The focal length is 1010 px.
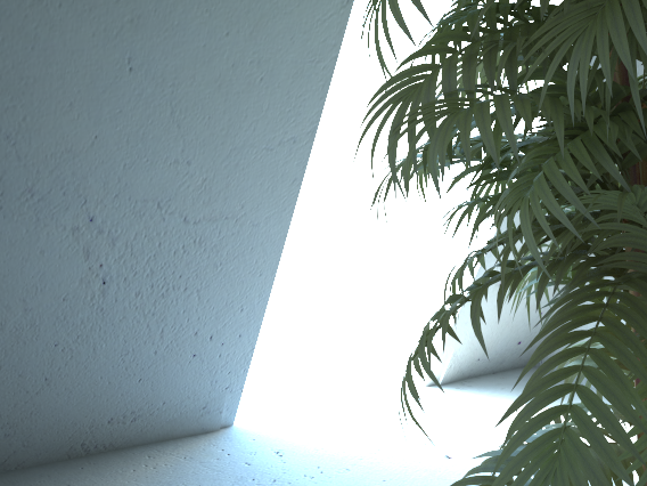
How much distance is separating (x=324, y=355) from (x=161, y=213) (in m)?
1.35

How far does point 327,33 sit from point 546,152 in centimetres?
111

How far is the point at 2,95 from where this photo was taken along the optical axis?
6.38 ft

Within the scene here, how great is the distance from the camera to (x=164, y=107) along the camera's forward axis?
2105mm

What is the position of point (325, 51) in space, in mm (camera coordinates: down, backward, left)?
(-408, -2157, -4)

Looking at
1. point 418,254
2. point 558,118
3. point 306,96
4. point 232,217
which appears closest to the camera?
point 558,118

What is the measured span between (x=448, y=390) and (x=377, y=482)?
0.77 metres

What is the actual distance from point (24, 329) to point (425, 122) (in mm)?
1639

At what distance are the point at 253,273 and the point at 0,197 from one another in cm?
69

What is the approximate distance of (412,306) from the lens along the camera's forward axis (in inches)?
131

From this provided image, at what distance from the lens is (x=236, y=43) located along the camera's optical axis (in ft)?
6.75

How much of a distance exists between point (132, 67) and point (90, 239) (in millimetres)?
458

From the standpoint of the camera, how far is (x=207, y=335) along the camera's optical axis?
8.82ft

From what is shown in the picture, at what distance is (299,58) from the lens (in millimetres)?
2144

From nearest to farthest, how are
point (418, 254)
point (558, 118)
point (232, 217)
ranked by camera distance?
point (558, 118) → point (232, 217) → point (418, 254)

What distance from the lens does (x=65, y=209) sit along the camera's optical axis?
2.20 metres

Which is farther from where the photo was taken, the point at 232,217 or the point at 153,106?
the point at 232,217

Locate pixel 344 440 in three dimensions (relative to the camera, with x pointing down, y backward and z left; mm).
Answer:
(554, -2856, -61)

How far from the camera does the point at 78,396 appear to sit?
2662 mm

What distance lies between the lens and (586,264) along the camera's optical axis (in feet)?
3.95

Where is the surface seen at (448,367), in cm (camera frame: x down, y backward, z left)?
(41, -328, -41)

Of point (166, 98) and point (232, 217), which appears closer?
point (166, 98)

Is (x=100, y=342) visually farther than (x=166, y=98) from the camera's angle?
Yes
